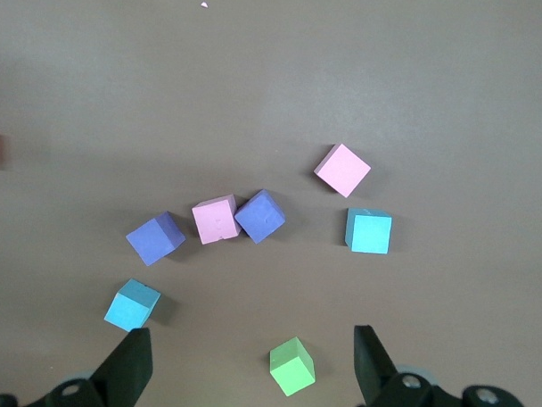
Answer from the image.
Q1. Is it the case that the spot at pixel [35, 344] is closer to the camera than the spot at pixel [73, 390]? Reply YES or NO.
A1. NO

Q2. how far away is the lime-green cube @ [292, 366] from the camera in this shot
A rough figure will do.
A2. 60 cm

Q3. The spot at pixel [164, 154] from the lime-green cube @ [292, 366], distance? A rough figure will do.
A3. 43 cm

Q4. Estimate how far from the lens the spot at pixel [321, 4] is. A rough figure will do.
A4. 54 cm

